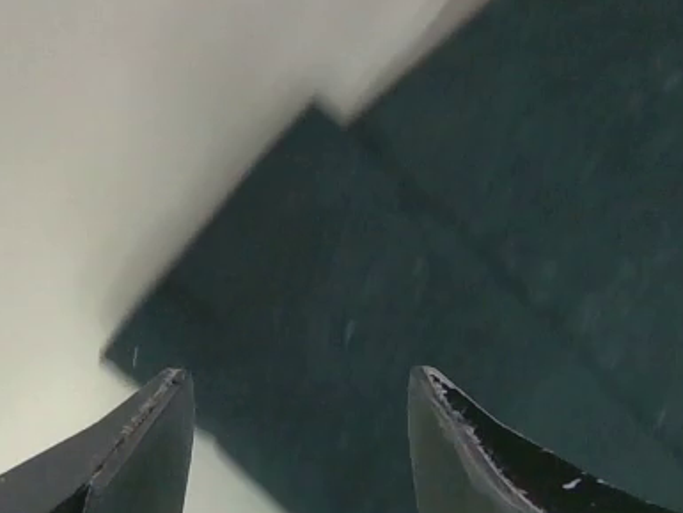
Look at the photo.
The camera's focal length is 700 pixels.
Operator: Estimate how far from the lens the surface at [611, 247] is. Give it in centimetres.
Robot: 21.1 centimetres.
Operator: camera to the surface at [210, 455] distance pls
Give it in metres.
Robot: About 0.209 metres.
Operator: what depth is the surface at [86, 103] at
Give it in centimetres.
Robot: Roughly 19.5 centimetres from the viewpoint.
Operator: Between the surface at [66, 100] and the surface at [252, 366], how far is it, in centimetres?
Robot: Estimated: 9.4 centimetres.
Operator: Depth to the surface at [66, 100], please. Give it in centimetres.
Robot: Roughly 19.4 centimetres.
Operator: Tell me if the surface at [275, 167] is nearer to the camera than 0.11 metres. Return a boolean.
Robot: False
